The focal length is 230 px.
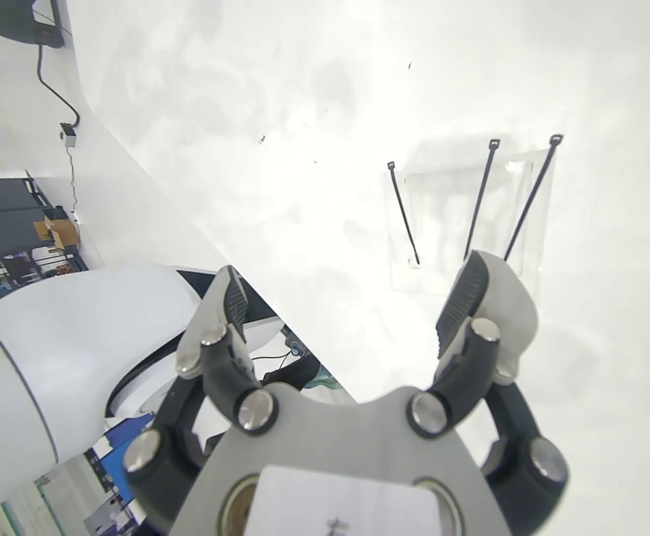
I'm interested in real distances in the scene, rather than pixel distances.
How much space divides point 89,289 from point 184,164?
224 mm

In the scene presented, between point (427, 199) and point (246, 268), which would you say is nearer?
point (427, 199)

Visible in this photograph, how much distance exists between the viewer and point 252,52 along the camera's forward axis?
230 millimetres

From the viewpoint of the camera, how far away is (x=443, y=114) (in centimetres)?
16.8

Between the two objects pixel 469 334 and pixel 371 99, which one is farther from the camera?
pixel 371 99

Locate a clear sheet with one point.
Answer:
(528, 254)

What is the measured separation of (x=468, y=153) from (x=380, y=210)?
8.3cm

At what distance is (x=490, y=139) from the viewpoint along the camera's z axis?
0.519 ft

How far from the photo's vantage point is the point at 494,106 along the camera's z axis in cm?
15.2

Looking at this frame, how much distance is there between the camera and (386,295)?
9.35 inches

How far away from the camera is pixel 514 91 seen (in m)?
0.145

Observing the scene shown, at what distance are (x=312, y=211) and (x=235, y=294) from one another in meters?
0.163

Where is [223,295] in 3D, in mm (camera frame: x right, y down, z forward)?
(-52, 19, 97)

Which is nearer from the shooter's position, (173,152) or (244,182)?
(244,182)

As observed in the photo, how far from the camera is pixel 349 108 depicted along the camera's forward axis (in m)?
0.200

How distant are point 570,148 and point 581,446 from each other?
0.779 feet

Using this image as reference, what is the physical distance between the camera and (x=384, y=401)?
62 millimetres

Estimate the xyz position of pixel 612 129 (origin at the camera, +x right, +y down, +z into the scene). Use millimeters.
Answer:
(154, -70, 130)
